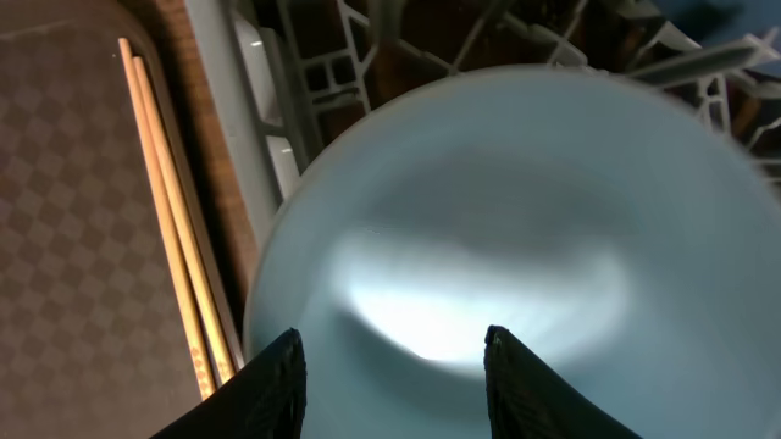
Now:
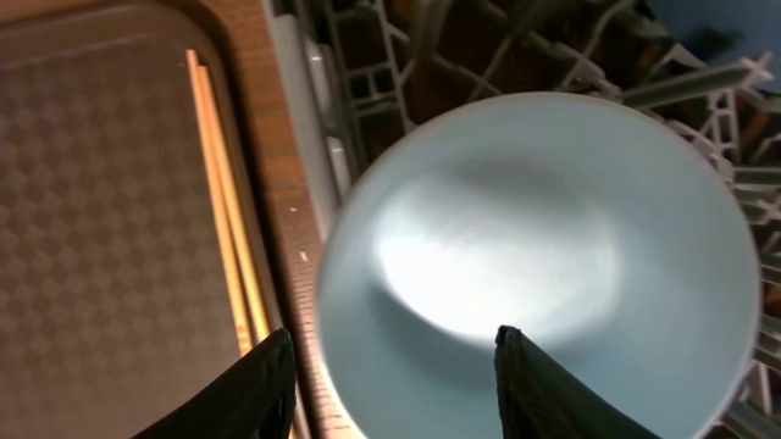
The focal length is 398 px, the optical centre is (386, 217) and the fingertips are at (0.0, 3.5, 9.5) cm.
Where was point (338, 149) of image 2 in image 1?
[286, 149]
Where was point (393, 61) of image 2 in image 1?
[353, 48]
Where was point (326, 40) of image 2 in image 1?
[274, 25]
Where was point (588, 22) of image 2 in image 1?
[567, 4]
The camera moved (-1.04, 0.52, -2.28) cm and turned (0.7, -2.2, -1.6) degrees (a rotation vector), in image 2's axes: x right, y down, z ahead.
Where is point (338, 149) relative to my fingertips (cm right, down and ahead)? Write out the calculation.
Same point in image 1: (286, 149)
Lens distortion: small
Corrected for the turn = (286, 149) rotated by (-0.7, 2.2, 1.6) degrees = (304, 152)
Parallax in x = 304 - 338 = -34 px
Pixels from centre = 304 - 386 = -82 px
Depth = (focal length · move right - pixels from centre · move ahead) / parallax = (398 · (-1.04) - (-82) · (-2.28)) / (-34) = (-413.92 - 186.96) / (-34) = -600.88 / (-34) = 17.7 cm
Right of the camera = (x - centre x) · depth / focal length = (338 - 386) · 17.7 / 398 = -2.1 cm
Down from the camera = (y - centre y) · depth / focal length = (149 - 217) · 17.7 / 398 = -3.0 cm
Offset = (right, down, depth) - fingertips = (-2.1, -3.0, 17.7) - (0.0, 3.5, 9.5) = (-2.1, -6.5, 8.2) cm
If I closed now, would that point be between the fingertips? no
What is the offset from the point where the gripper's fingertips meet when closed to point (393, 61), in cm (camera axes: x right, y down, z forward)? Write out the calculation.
Same point in image 1: (353, 48)
Lens distortion: small
Corrected for the turn = (353, 48) rotated by (-0.7, 2.2, 1.6) degrees = (373, 53)
Parallax in x = 373 - 393 = -20 px
Pixels from centre = 373 - 386 = -13 px
Depth = (focal length · move right - pixels from centre · move ahead) / parallax = (398 · (-1.04) - (-13) · (-2.28)) / (-20) = (-413.92 - 29.64) / (-20) = -443.56 / (-20) = 22.2 cm
Right of the camera = (x - centre x) · depth / focal length = (393 - 386) · 22.2 / 398 = 0.4 cm
Down from the camera = (y - centre y) · depth / focal length = (61 - 217) · 22.2 / 398 = -8.7 cm
Offset = (right, down, depth) - fingertips = (0.4, -8.7, 22.2) - (0.0, 3.5, 9.5) = (0.4, -12.2, 12.7) cm
If I closed now, would that point be between the fingertips? no
